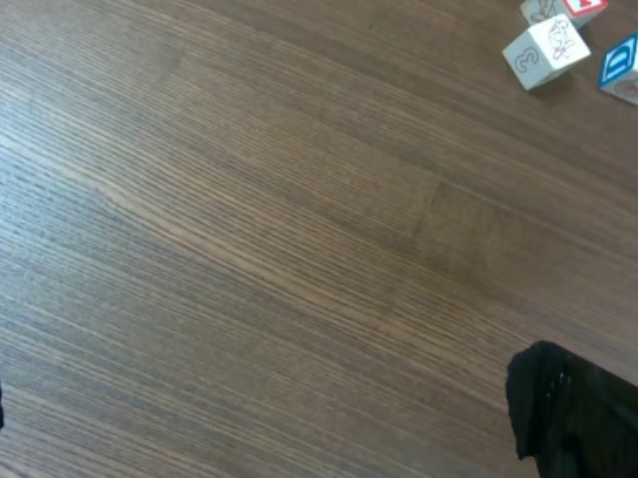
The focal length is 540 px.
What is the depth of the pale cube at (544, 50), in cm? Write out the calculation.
Physical span ≈ 3.1 cm
Opposite edges: (530, 28), (559, 73)
Span in the image = √((559 - 530)² + (73 - 28)²) = 54 px
Depth = focal length × physical span / span in the image = 540 × 3.1 / 54 = 31.0 cm
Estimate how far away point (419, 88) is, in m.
0.324
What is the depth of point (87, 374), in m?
0.249
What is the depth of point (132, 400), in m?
0.249
